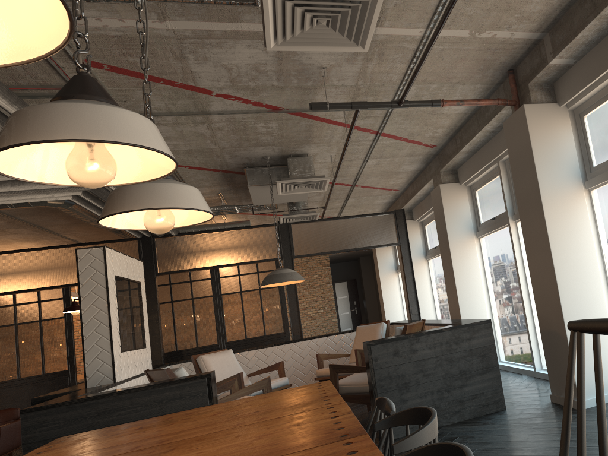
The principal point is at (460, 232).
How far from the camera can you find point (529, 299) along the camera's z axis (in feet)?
19.2

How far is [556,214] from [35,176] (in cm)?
363

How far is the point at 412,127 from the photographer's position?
5.77 meters

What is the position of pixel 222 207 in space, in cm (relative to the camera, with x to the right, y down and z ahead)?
(-347, -37, 721)

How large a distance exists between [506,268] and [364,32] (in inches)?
159

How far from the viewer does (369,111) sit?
5083mm

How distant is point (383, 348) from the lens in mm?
4242

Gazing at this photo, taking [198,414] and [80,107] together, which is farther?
[198,414]

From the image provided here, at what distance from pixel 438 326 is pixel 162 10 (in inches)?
147

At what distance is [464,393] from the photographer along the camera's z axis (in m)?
4.40

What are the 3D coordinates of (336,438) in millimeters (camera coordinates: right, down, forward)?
(-332, 552, 1326)

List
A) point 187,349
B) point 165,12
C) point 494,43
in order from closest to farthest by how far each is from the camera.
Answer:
point 165,12 < point 494,43 < point 187,349

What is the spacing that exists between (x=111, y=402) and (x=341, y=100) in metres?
3.06

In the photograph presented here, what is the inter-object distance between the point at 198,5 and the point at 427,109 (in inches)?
103

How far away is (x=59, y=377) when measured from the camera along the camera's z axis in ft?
25.2

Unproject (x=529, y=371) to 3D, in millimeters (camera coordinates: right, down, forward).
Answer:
(832, 1659, 5895)

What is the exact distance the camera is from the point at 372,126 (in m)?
5.52

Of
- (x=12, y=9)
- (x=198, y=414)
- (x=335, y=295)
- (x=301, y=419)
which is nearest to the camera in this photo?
(x=12, y=9)

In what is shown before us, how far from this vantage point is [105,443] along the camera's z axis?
1.82m

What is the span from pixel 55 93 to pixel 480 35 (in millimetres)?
3260

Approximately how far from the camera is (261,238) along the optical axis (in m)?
8.02

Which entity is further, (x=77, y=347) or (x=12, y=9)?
(x=77, y=347)

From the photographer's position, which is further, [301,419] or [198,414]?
[198,414]
